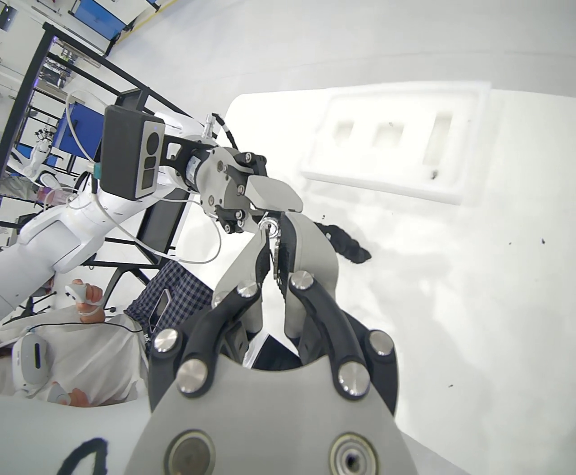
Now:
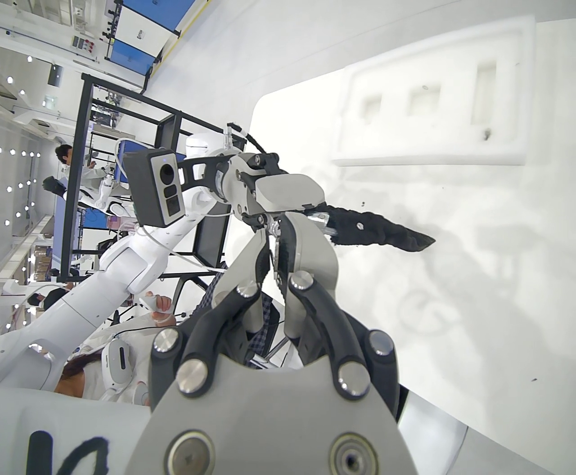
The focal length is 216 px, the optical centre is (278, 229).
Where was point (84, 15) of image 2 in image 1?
out of view
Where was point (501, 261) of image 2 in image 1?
[431, 282]
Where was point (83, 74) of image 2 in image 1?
[45, 24]
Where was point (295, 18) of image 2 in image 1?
[282, 27]
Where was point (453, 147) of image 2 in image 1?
[406, 180]
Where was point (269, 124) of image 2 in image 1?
[243, 123]
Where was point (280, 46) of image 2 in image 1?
[263, 49]
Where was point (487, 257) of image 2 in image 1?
[420, 276]
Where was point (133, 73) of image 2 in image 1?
[97, 34]
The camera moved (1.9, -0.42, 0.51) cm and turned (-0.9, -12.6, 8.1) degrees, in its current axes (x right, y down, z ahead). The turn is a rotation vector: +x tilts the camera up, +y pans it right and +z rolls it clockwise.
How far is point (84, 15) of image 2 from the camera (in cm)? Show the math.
Match in image 1: out of view, so can't triangulate
Estimated depth ≈ 365.4 cm
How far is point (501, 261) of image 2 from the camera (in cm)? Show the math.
Match in image 1: (431, 282)
Lens distortion: too large to triangulate
Estimated depth ≈ 27.5 cm
